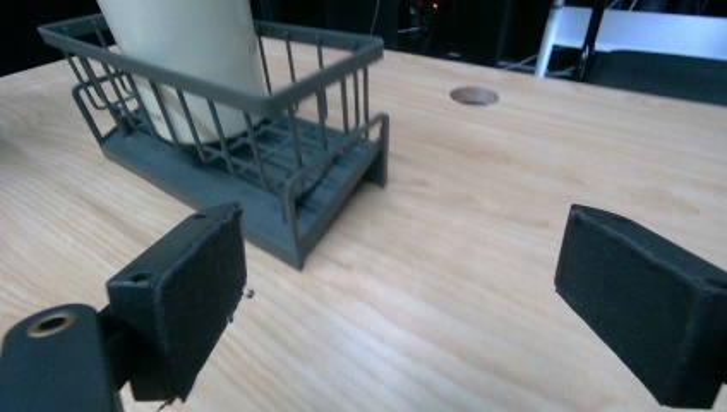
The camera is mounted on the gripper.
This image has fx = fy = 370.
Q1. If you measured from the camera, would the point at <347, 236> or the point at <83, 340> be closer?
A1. point at <83, 340>

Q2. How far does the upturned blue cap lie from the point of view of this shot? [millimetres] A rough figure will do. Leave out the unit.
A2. Not in this picture

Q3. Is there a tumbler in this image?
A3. Yep

